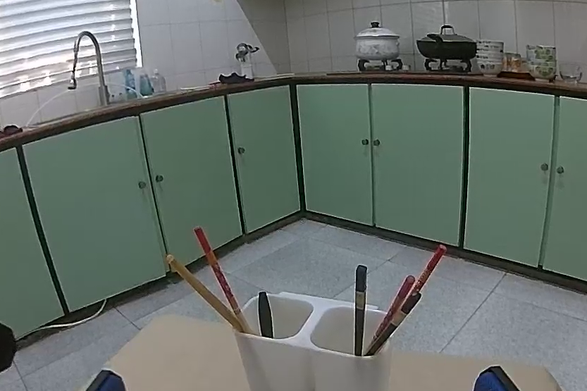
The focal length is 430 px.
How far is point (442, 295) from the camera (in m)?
1.595
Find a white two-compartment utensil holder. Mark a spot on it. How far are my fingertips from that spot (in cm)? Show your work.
Where the fingertips would meet: at (303, 367), depth ~ 12.9 cm
White two-compartment utensil holder: at (297, 370), depth ~ 40.3 cm
Ahead = object depth - fingertip depth = 40.3 - 12.9 = 27.4 cm
Right of the fingertips ~ -0.3 cm
Down from the fingertips ~ 8.1 cm
Straight-line distance = sqrt(ahead**2 + right**2 + down**2) = sqrt(27.4**2 + (-0.3)**2 + 8.1**2) = 28.6 cm
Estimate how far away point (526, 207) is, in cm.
153.1
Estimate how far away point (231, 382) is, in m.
0.515
